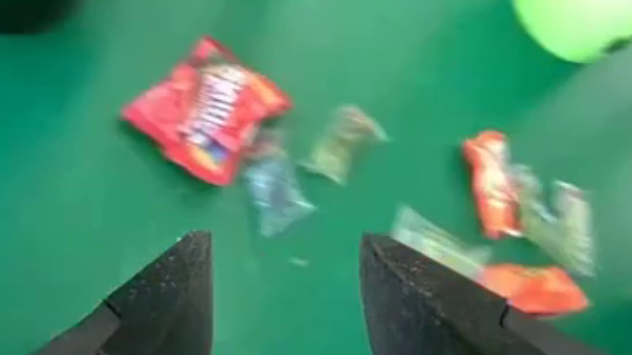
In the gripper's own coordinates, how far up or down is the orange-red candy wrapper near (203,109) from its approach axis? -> 4.0 cm down
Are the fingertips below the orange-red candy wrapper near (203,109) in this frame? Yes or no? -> yes
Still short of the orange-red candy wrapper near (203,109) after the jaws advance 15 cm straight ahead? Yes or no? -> yes
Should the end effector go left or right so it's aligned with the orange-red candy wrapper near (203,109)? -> left
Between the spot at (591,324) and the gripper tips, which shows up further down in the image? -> the spot at (591,324)
